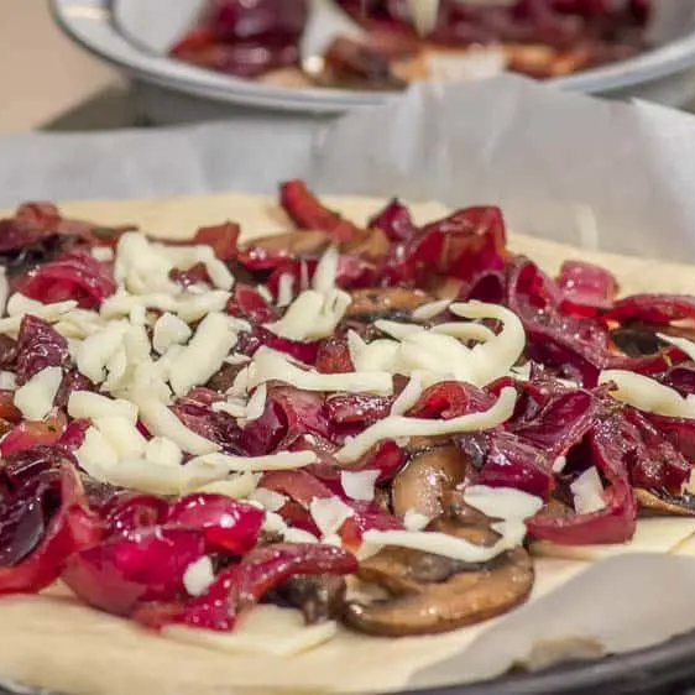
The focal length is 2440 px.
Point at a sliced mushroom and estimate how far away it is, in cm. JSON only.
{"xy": [439, 595], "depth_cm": 47.4}
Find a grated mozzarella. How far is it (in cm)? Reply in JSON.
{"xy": [668, 398], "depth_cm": 53.9}
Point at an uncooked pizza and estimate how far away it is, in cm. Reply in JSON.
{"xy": [267, 418], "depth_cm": 53.3}
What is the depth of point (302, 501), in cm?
50.9
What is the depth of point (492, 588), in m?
0.48
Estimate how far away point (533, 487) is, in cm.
50.8
